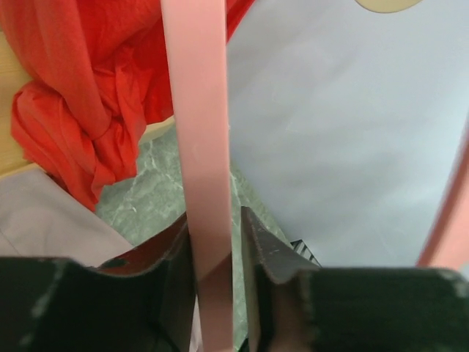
### To move the garment at pixel (95, 89) farther from the middle of the picture, which way would it have to go, left or right?
left

### If I poke the garment at pixel (95, 89) on its left side, will it slide toward the centre of the photo?
yes

